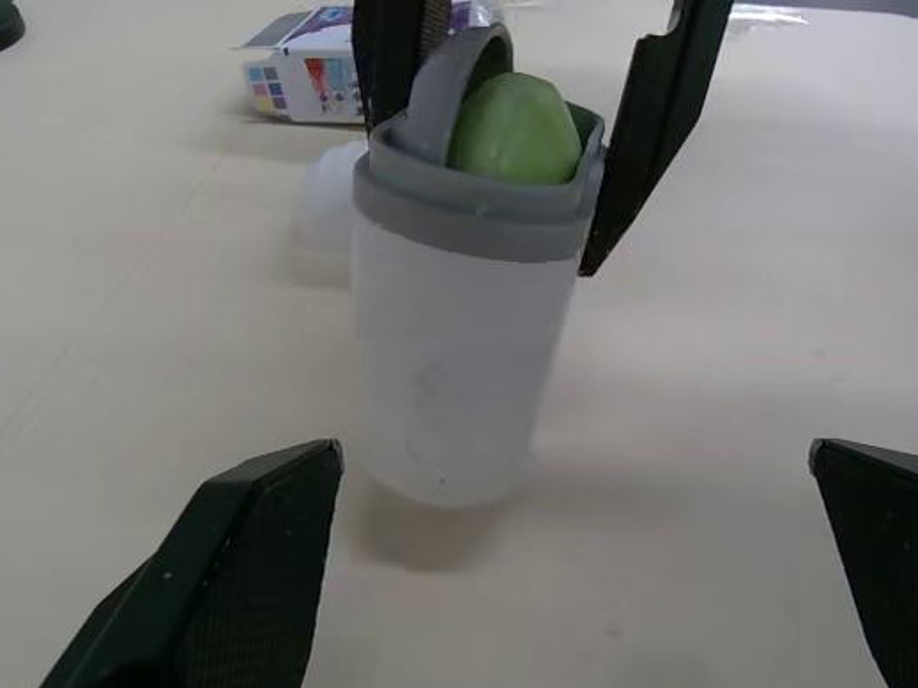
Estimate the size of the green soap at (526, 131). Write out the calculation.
Physical span ≈ 2.3 cm
Endpoints: (460, 113), (581, 146)
Span in pixels = √((581 - 460)² + (146 - 113)²) = 125 px
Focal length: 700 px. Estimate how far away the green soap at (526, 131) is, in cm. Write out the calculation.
Depth = focal length × physical span / span in pixels = 700 × 2.3 / 125 = 12.9 cm
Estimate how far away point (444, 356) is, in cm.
13.4
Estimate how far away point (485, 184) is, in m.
0.119
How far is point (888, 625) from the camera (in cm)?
8.2
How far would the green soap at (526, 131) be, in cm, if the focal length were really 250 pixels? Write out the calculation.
Depth = focal length × physical span / span in pixels = 250 × 2.3 / 125 = 4.6 cm
